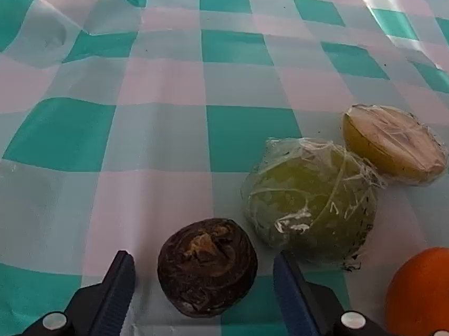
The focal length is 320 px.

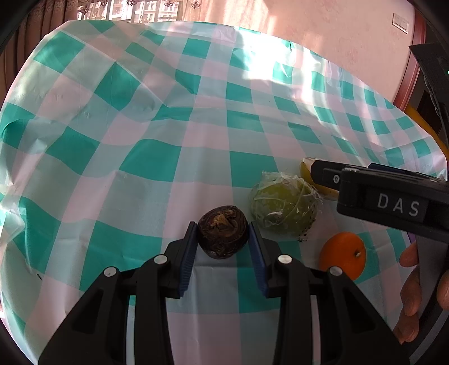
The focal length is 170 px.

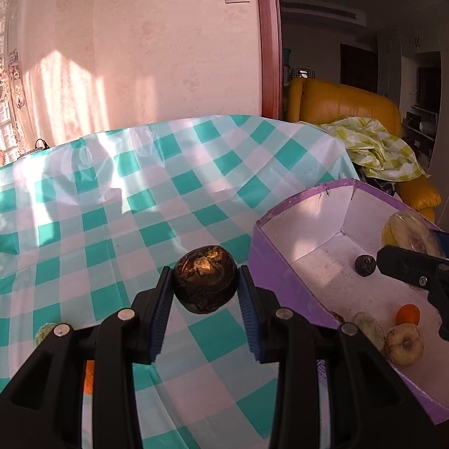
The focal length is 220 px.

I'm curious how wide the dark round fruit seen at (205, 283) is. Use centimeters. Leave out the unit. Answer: 3.6
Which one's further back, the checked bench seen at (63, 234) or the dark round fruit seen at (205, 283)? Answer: checked bench
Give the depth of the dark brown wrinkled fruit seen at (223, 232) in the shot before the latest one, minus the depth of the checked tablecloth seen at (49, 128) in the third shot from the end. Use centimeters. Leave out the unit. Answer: -6.5
